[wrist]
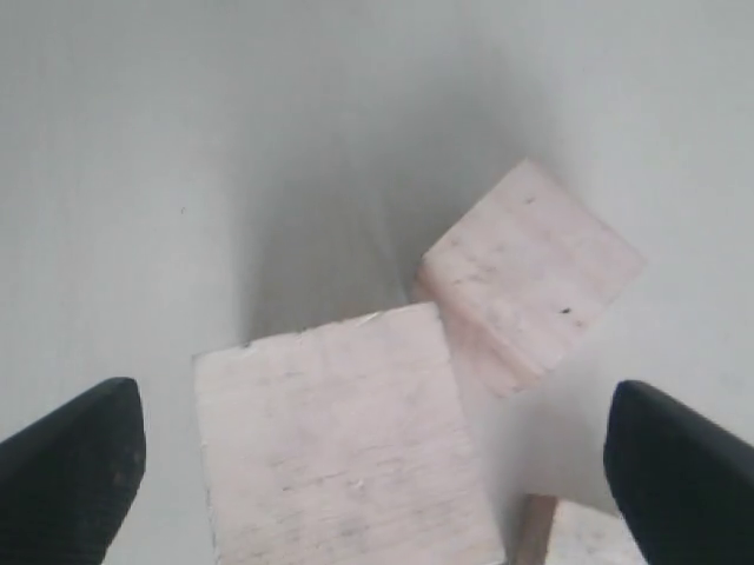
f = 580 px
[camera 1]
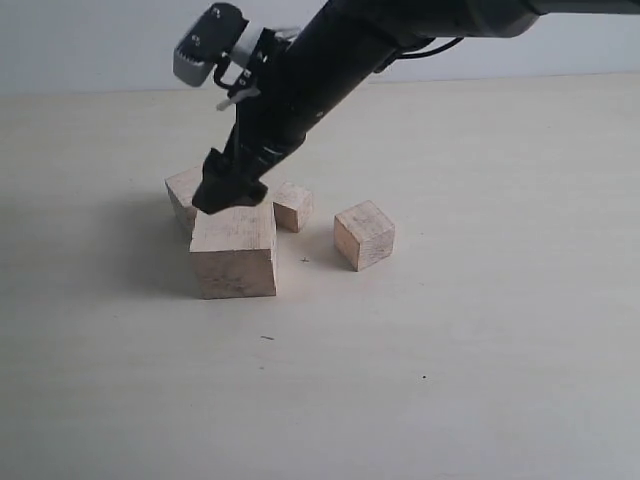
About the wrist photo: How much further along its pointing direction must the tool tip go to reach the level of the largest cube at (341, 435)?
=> Approx. 4.4 cm.
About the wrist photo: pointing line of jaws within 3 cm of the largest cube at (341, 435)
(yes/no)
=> no
